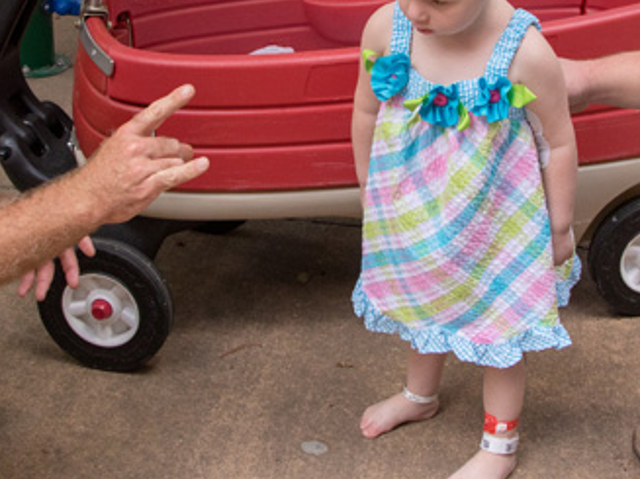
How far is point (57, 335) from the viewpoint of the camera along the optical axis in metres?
2.47

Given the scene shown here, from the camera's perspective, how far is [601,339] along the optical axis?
2.61 m

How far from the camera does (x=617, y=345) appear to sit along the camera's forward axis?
2601 millimetres

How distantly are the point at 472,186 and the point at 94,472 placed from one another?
2.65 feet

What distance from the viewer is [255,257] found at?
2873 mm

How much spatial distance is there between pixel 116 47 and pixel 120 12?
33 cm

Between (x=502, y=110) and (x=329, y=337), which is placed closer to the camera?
(x=502, y=110)

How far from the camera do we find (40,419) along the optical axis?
7.81 ft

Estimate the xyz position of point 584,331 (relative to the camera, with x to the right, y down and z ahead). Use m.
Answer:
(0.52, 0.18, 2.63)

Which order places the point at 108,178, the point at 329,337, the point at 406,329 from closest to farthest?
the point at 108,178 < the point at 406,329 < the point at 329,337

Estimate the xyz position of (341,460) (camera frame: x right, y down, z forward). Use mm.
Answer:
(36, 378, 2291)

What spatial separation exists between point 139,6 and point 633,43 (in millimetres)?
951

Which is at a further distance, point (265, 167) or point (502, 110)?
point (265, 167)

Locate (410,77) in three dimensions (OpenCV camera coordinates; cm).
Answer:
(14, -25, 203)

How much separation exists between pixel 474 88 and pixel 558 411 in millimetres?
728

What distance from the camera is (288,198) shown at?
2392mm

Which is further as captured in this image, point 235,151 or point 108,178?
point 235,151

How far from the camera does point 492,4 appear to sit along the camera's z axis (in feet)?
6.62

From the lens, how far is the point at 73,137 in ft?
8.34

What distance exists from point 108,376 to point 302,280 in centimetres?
50

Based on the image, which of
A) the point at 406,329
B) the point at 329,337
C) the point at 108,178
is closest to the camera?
the point at 108,178

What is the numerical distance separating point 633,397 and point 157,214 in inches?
36.8

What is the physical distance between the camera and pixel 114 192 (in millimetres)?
1825
